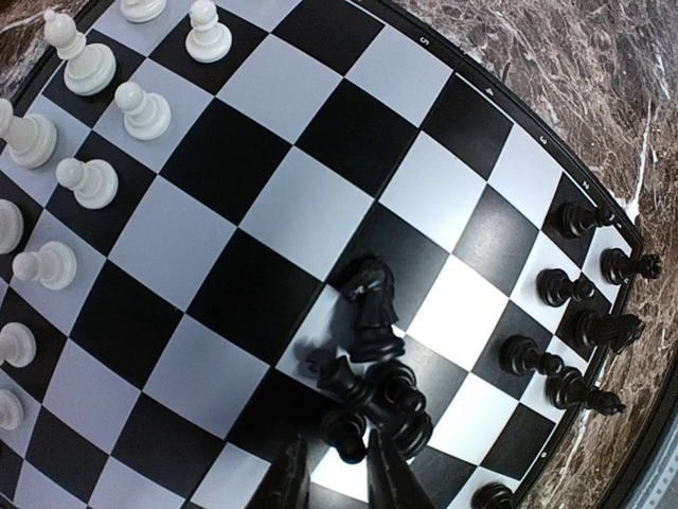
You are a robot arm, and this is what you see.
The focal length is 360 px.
Operator: Any idea how far the spot at pixel (488, 401) is from the spot at pixel (455, 451)? I need it in m. Digits only.
Robot: 0.024
Operator: Tell me the distance from the camera to the spot at pixel (455, 451). I need it in m. Digits only.
Robot: 0.122
Operator: Which one is closer up, the spot at pixel (352, 200) or the spot at pixel (632, 292)?
Robot: spot at pixel (352, 200)
Operator: Guess how far the spot at pixel (144, 344) is from the lens. I need it in m. Digits only.
Robot: 0.104
Operator: Judge whether the spot at pixel (488, 401) lies more than 0.2 metres away from the camera. (Y/N)
Robot: N.
Operator: Kindly provide the distance between the spot at pixel (396, 286) and the spot at pixel (632, 292). I need it in m. Digits only.
Robot: 0.166
Operator: Compute the depth of the spot at pixel (624, 396) in camera coordinates. I need it in m. Digits only.
Robot: 0.164
